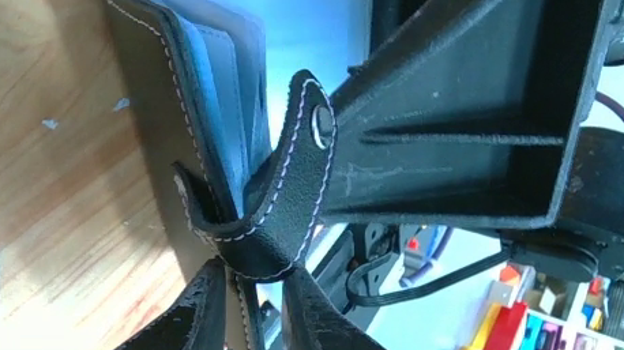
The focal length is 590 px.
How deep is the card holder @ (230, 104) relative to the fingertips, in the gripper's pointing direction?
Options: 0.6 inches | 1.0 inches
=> 0.6 inches
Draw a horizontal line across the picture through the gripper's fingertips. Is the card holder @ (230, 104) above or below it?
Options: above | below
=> above
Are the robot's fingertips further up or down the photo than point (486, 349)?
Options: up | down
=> up
